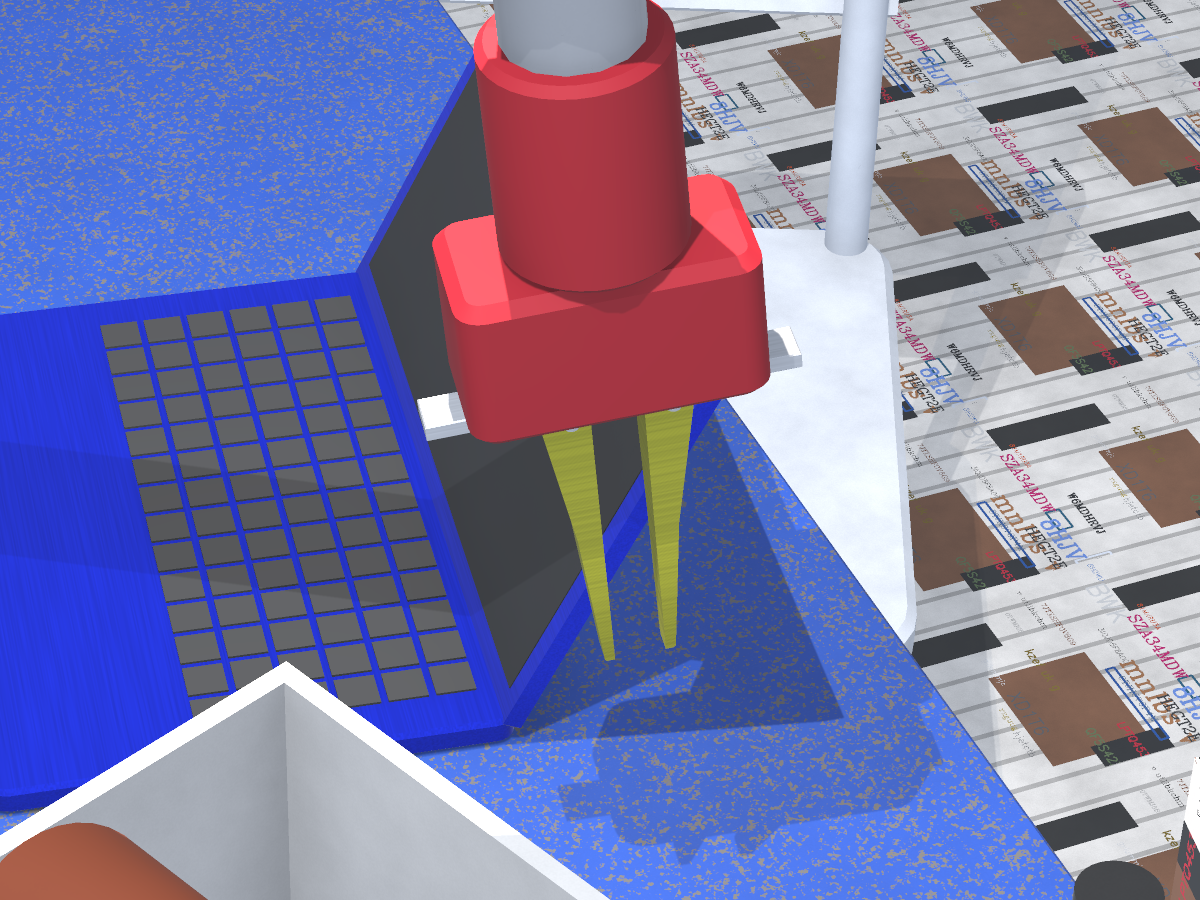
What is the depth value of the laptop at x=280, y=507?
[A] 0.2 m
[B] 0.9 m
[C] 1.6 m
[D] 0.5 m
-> [C]
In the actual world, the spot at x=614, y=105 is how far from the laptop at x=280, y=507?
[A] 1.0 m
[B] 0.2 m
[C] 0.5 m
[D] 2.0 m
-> [C]
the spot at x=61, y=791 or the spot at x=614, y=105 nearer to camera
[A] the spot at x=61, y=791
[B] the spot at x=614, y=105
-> [B]
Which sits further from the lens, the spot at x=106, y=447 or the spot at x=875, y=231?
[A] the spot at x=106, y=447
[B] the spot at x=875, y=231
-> [B]
